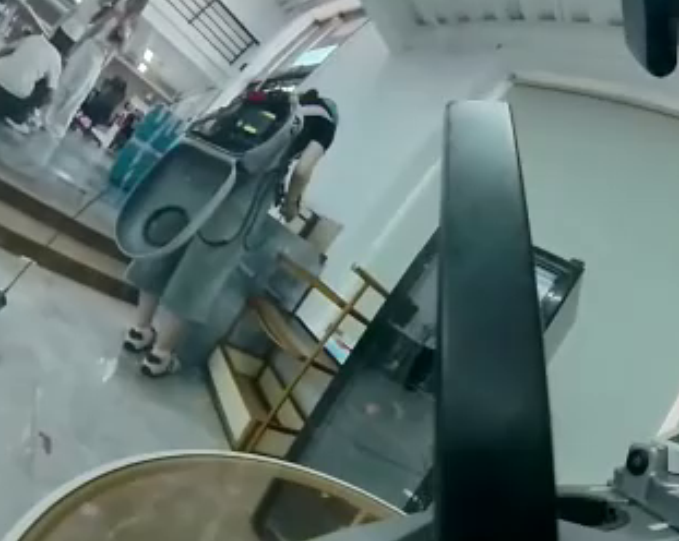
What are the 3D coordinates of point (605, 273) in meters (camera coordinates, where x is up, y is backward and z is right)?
(0.041, -1.121, 1.114)

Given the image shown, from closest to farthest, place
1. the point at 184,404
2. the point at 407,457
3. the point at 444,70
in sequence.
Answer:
the point at 407,457 → the point at 184,404 → the point at 444,70

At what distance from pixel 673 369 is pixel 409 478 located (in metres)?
1.105

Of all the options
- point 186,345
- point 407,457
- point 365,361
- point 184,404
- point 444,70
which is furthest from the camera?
point 444,70

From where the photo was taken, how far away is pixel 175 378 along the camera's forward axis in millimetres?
1426

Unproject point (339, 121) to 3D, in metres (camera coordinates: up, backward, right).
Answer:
(1.192, -2.720, -0.046)

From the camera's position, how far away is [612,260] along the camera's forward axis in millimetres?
1126

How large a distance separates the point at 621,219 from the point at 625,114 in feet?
2.670

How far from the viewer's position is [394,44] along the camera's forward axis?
284.9 cm

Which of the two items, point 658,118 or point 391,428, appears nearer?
point 391,428

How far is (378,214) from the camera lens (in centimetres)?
196.0

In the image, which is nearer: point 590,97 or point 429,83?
point 590,97

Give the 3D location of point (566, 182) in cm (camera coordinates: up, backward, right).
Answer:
(52.4, -146.0, 112.0)

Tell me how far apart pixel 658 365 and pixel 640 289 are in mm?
346

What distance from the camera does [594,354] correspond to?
100.0 centimetres

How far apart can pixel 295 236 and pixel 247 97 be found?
65.5 cm

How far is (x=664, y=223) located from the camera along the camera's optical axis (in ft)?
3.391

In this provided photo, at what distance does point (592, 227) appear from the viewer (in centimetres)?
125.8

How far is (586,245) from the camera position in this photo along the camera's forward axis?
123.9cm

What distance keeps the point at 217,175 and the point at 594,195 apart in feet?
5.407

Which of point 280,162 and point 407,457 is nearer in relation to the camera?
point 407,457

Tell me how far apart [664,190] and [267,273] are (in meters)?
1.965

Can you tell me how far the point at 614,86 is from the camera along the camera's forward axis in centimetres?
146.0
